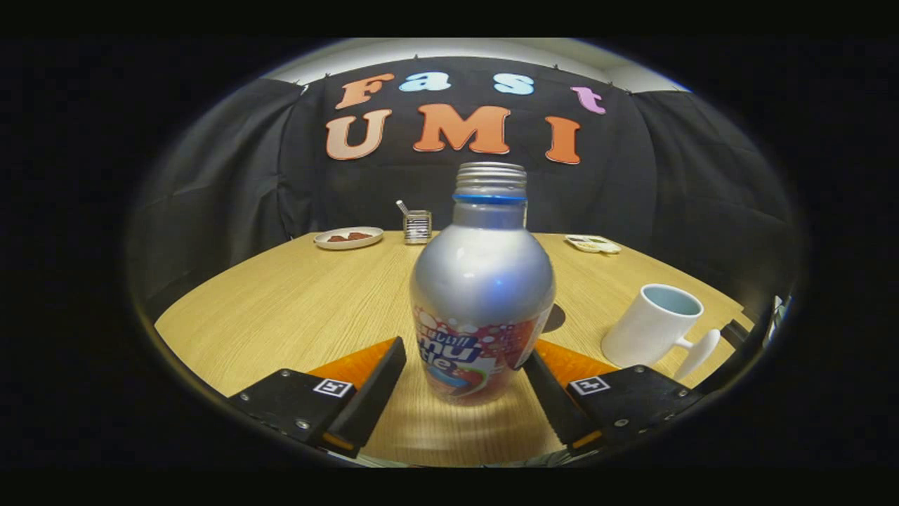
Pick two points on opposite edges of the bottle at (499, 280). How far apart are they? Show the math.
Real span ≈ 6.3 cm
Edge pixels: (411, 290), (554, 275)
Span in the image = sqrt((554 - 411)^2 + (290 - 275)^2) = 144 px
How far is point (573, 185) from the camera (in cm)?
68.1
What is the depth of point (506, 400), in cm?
13.5
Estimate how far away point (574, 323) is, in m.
0.23
